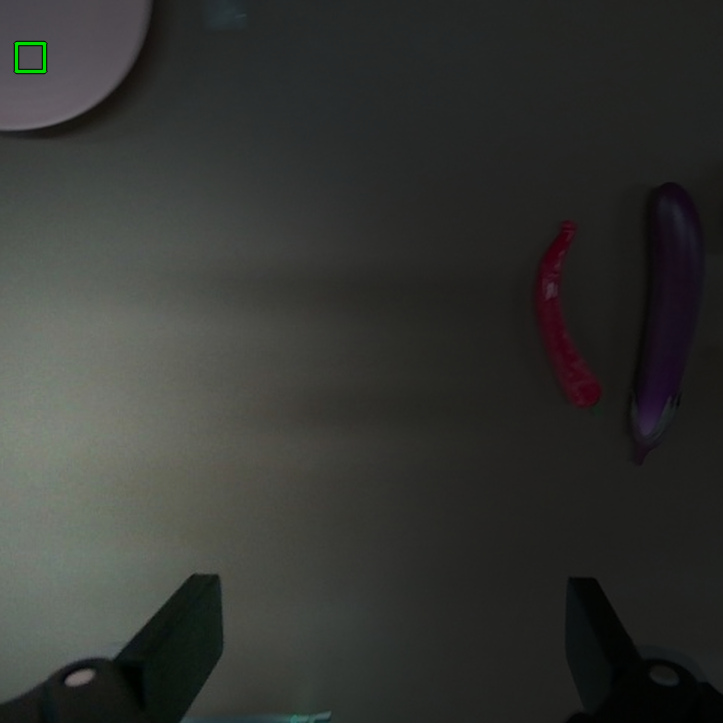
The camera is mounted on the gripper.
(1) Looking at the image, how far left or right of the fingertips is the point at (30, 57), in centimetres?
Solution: About 25.0 cm left, I think.
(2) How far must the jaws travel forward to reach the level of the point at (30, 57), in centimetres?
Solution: Around 23.2 cm to go.
